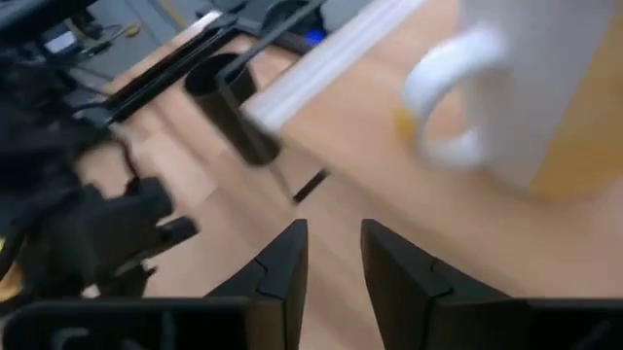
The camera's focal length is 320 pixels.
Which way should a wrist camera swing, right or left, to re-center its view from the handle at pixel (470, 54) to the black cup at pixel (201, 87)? Left.
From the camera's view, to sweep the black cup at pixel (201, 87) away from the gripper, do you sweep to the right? No.
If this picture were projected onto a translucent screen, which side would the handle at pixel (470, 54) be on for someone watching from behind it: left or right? Left.
